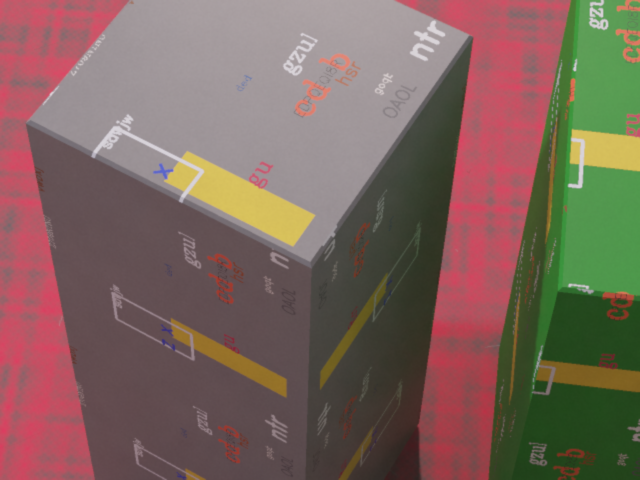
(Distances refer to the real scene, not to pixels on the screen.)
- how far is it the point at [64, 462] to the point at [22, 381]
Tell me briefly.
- roughly 3.2 cm
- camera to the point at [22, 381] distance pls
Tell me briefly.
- Estimated at 57.0 cm.
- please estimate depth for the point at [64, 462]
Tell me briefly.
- 55.5 cm from the camera.
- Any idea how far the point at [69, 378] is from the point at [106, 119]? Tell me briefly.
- Around 19.5 cm.
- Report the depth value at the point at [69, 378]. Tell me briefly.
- That's 57.1 cm.
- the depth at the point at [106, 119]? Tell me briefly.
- It's about 39.1 cm away.
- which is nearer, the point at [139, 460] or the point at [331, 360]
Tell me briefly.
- Pretty sure it's the point at [331, 360].
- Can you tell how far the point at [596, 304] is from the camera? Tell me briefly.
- Maybe 37.8 cm.
